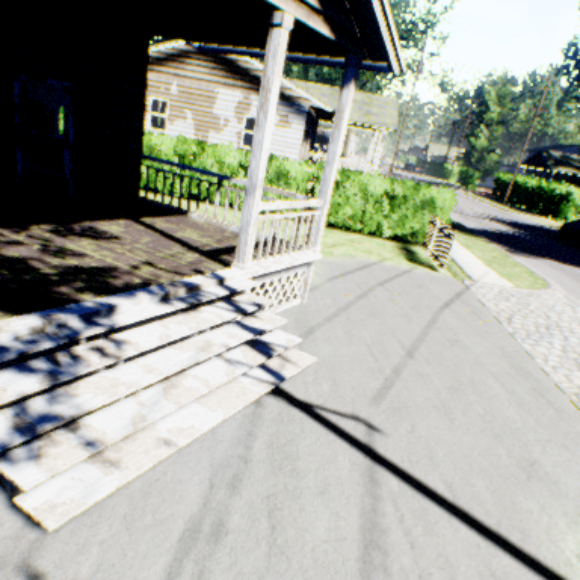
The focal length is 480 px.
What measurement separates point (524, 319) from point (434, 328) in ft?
10.9

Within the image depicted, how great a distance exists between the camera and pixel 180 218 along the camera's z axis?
11.0m

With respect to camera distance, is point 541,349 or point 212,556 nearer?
point 212,556

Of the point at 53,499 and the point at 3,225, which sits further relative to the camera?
the point at 3,225

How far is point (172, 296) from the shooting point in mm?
6129

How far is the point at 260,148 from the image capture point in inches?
282

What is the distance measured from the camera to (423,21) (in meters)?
59.0

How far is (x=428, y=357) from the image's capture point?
28.2ft

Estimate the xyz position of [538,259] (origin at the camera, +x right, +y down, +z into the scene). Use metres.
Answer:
(10.91, -1.21, 22.36)

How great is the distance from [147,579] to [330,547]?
1.55m

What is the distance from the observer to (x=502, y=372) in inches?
338

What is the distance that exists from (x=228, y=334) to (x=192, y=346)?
2.25 ft

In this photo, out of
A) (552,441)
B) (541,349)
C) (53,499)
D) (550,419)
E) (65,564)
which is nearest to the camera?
(65,564)

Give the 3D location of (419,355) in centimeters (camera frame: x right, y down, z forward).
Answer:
(226, 120, 859)

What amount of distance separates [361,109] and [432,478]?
34.8 metres

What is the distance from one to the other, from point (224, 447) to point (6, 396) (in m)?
2.17

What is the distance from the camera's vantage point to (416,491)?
4.91m

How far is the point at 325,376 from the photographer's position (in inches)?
278

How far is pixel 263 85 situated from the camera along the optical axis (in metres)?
6.98

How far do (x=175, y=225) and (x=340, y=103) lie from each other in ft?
12.9

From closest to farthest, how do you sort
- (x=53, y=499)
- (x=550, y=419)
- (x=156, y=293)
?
(x=53, y=499) < (x=156, y=293) < (x=550, y=419)

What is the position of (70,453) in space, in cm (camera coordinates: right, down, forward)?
(-186, 139, 384)

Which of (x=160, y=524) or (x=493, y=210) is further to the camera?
(x=493, y=210)
